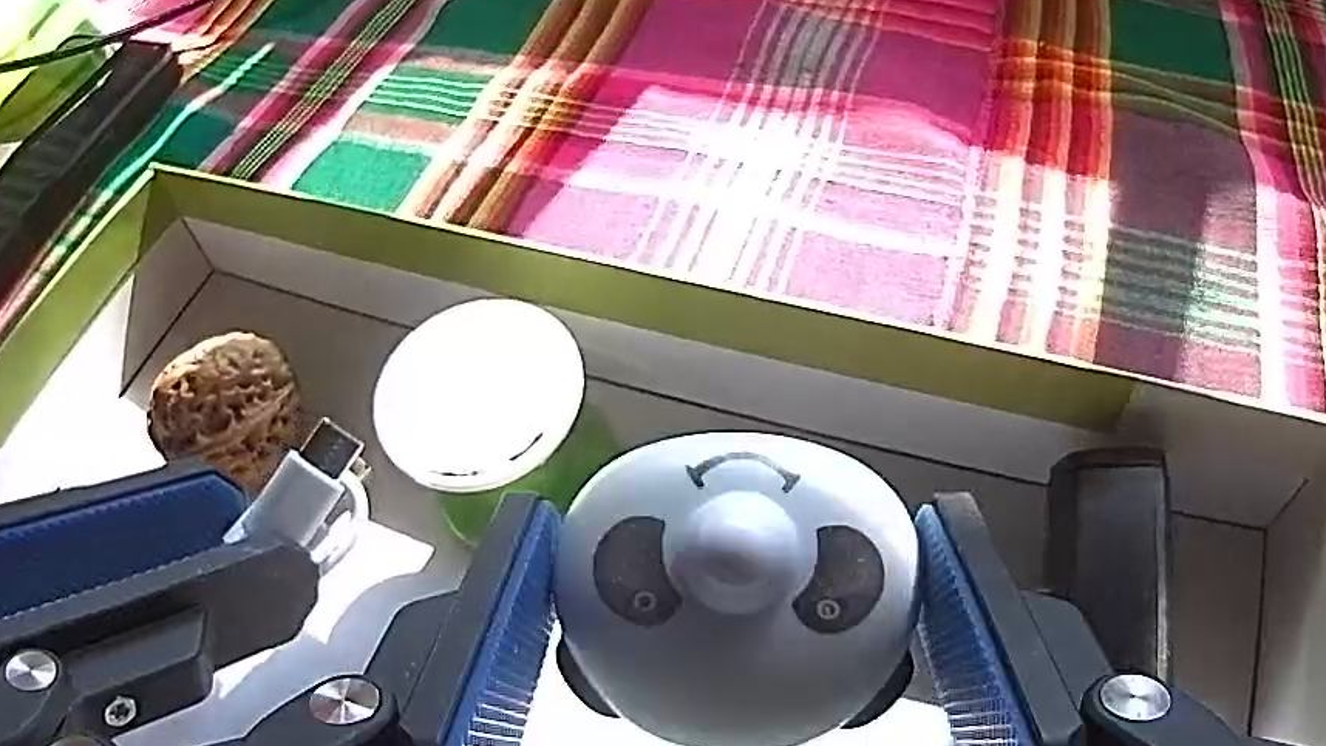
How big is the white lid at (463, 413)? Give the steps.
Real size ~ 3.4 cm
Opposite edges: (411, 479), (545, 311)
Size in pixels = sqrt((545 - 411)**2 + (479 - 311)**2) = 215 px
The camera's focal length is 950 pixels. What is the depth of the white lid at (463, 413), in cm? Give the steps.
Distance from the camera = focal length * real size / size in pixels = 950 * 3.4 / 215 = 15.0 cm
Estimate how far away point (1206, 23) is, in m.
0.248
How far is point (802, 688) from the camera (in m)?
0.103
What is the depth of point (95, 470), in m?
0.172
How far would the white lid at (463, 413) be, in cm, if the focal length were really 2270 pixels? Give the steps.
Distance from the camera = focal length * real size / size in pixels = 2270 * 3.4 / 215 = 35.9 cm
